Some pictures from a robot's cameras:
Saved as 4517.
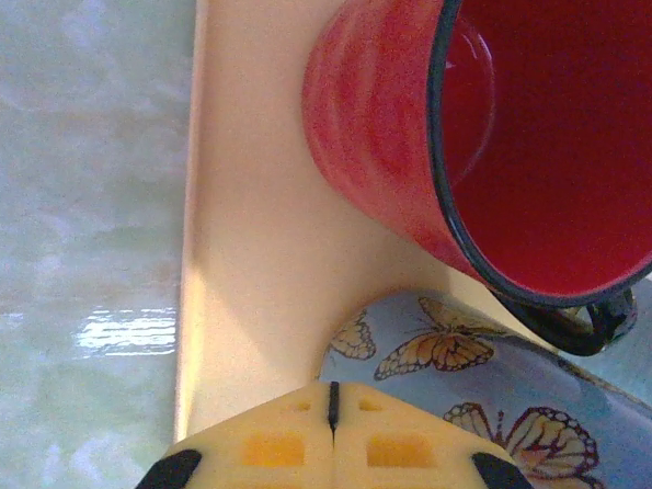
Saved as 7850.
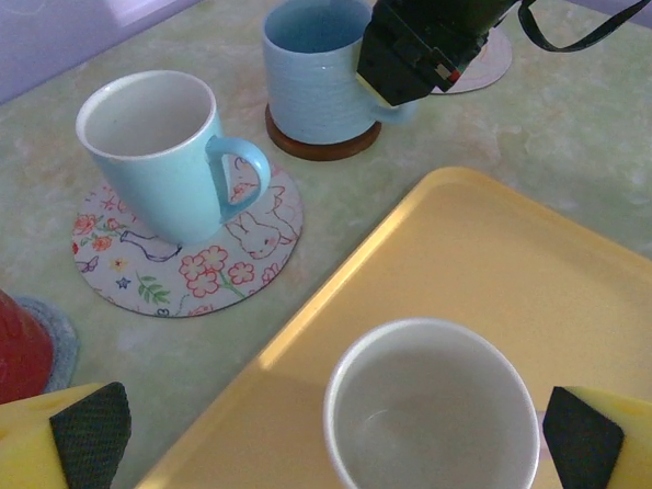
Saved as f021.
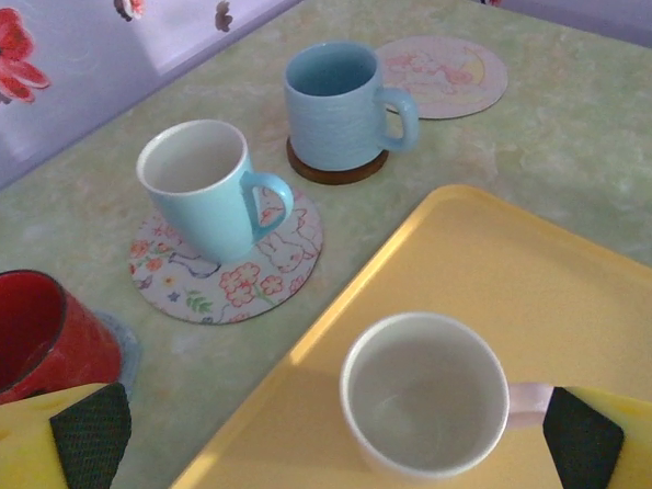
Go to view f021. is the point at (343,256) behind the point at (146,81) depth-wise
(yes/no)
no
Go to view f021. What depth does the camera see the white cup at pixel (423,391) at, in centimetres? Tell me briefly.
Roughly 29 cm from the viewpoint.
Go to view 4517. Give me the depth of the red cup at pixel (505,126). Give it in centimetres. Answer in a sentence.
I'd say 15 cm.
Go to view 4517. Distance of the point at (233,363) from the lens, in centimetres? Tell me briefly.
About 16 cm from the camera.
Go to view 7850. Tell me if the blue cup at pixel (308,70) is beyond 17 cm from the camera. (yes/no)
yes
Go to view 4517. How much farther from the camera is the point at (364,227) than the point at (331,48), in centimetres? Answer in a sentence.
The gap is 5 cm.
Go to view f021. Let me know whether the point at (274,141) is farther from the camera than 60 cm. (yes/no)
no
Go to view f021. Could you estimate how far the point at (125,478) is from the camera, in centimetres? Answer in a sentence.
I'd estimate 29 cm.
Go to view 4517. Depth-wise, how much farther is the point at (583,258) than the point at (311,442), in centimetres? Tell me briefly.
Estimated 4 cm.
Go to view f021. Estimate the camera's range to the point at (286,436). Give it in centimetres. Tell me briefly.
30 cm or so.
